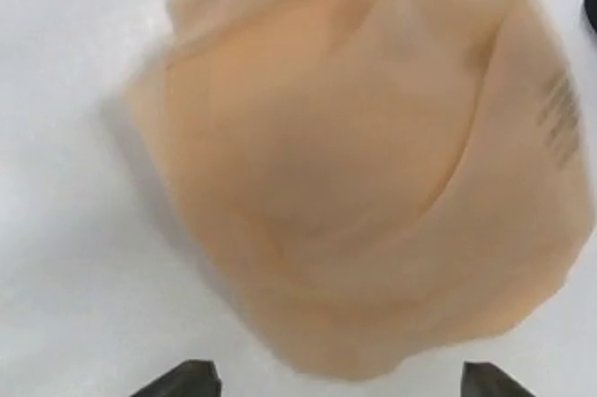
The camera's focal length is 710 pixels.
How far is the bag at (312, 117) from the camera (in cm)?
24.5
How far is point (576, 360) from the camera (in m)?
0.337
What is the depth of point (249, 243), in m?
0.236
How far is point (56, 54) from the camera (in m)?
0.227
